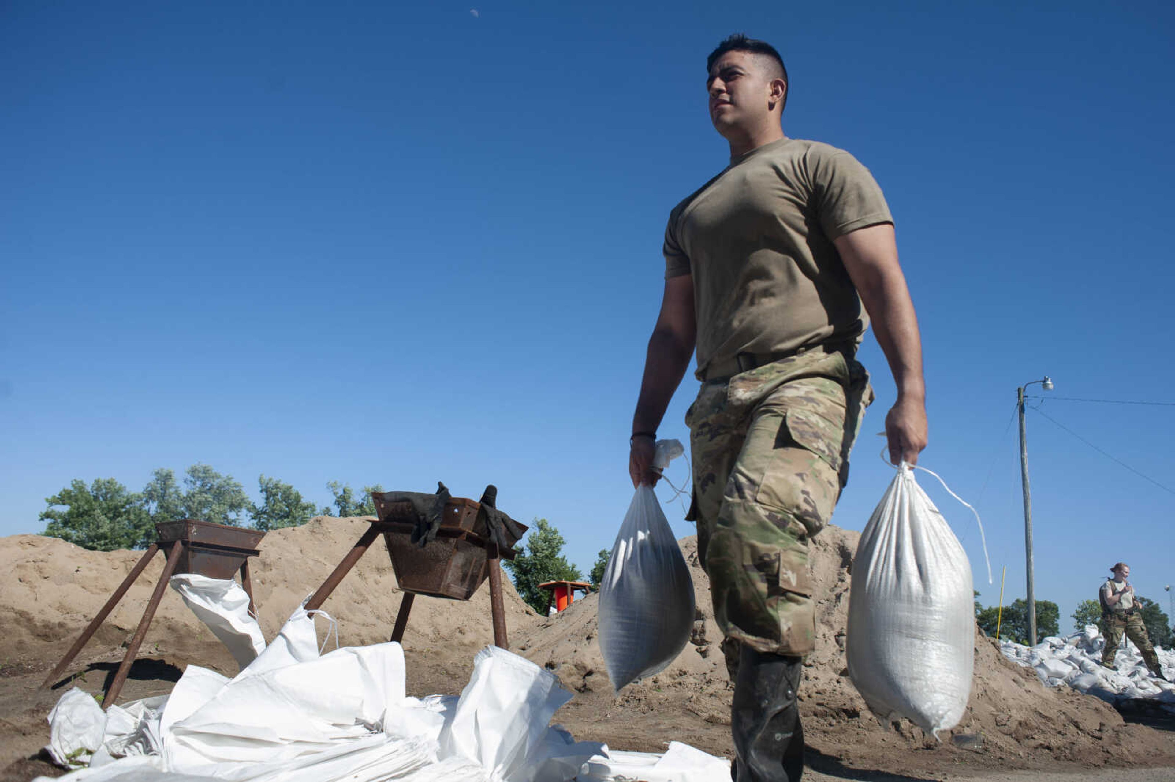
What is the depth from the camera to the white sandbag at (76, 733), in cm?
230.9
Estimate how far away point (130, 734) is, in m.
2.328
